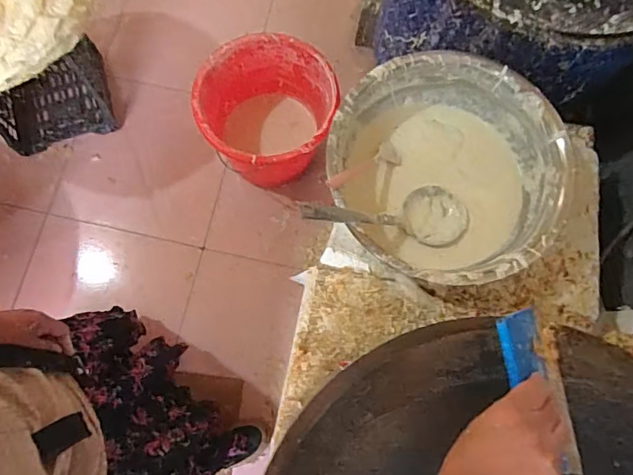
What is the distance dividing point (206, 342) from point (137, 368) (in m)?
0.460

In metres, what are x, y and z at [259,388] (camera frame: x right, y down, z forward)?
(-0.160, 0.420, 1.291)

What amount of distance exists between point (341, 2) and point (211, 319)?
115.4 cm

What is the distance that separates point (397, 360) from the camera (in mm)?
514

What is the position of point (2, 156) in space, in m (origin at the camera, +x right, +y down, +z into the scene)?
(-0.959, -0.247, 1.384)

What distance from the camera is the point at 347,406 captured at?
49.8 centimetres

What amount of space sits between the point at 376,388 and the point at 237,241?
98.2 cm

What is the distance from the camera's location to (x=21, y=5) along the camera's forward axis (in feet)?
3.150

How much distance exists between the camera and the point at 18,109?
1.446m

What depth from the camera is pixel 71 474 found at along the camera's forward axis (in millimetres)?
480

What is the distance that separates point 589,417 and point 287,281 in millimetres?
961

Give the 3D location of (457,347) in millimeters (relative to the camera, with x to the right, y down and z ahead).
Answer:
(151, 119, 514)

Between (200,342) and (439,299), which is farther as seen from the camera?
(200,342)

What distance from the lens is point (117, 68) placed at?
1.504 m

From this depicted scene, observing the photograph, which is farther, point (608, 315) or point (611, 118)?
point (611, 118)

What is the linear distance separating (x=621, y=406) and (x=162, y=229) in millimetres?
1224

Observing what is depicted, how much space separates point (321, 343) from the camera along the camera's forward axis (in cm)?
79.5

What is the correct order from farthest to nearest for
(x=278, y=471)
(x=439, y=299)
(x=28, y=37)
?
(x=28, y=37)
(x=439, y=299)
(x=278, y=471)

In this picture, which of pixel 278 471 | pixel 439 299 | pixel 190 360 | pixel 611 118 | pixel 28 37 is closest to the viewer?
pixel 278 471

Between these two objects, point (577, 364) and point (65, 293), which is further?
point (65, 293)

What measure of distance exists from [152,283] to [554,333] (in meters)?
1.137

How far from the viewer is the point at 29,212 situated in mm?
1381

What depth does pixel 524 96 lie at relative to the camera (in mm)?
798
